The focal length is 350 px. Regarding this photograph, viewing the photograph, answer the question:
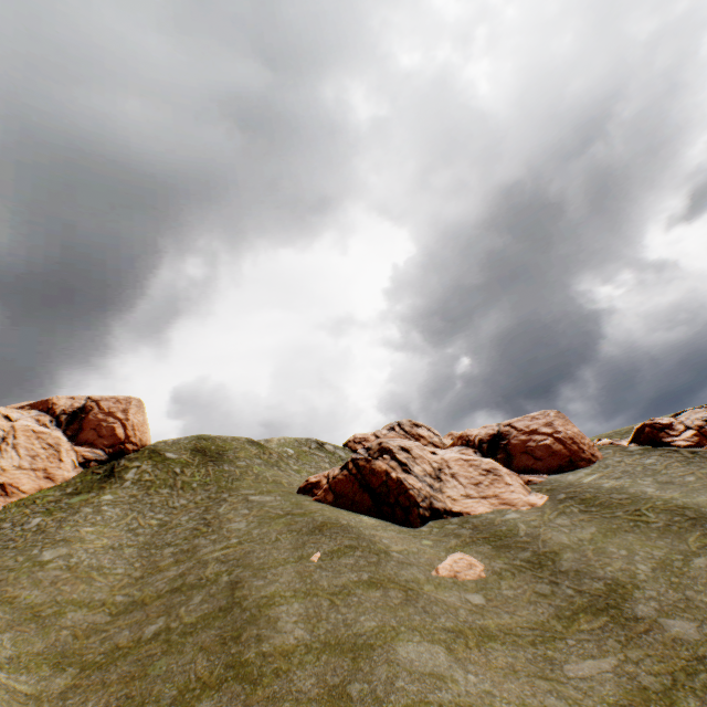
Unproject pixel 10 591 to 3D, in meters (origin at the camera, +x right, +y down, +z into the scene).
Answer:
(-16.06, 11.14, 16.55)

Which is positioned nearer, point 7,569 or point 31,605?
point 31,605

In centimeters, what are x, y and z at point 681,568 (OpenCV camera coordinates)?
(1312, 861, 1416)

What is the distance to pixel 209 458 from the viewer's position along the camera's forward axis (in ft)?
125

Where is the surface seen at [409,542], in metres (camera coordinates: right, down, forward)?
(3.17, 10.78, 20.11)

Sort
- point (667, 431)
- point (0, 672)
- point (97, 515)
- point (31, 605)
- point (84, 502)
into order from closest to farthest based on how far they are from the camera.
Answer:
point (0, 672) → point (31, 605) → point (97, 515) → point (84, 502) → point (667, 431)

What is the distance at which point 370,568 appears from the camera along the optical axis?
16.6 metres

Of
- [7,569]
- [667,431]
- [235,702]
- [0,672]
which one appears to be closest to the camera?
[235,702]

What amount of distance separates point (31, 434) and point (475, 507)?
42612 mm

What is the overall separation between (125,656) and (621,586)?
18919mm

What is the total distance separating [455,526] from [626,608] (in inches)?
399

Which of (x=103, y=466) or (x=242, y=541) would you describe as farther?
(x=103, y=466)

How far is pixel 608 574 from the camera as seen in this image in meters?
14.6

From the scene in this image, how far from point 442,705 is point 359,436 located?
44728 millimetres

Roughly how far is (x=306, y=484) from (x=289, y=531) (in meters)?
9.17

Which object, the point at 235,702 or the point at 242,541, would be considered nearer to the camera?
the point at 235,702

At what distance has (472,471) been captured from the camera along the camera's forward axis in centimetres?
2806

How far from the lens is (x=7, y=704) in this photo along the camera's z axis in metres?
10.8

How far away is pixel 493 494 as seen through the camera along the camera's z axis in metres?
25.2

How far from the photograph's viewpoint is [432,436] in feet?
174

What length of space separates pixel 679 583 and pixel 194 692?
17.4m

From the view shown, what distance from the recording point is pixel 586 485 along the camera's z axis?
2392 cm

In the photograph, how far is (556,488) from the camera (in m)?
24.5
